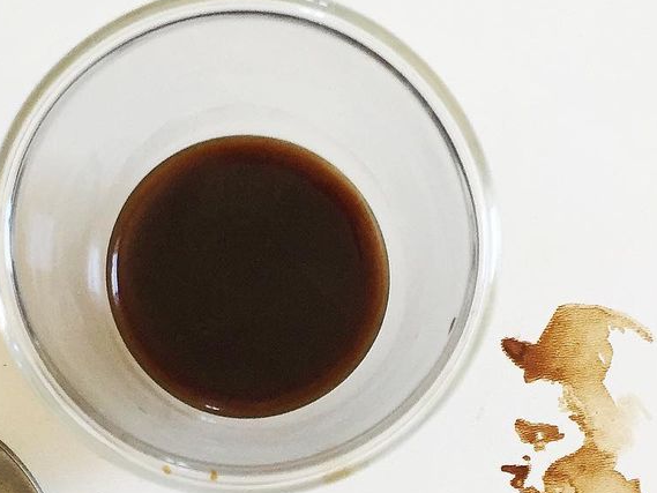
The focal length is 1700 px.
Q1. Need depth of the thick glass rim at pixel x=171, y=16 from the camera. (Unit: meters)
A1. 0.25 meters

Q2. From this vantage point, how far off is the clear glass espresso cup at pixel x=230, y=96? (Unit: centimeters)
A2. 26 centimeters

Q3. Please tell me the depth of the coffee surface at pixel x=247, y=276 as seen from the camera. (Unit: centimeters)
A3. 26 centimeters

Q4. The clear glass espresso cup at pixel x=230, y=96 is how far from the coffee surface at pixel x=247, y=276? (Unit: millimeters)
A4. 28 millimeters

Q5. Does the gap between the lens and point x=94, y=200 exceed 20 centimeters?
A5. yes

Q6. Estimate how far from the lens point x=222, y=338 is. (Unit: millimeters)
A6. 256 millimeters

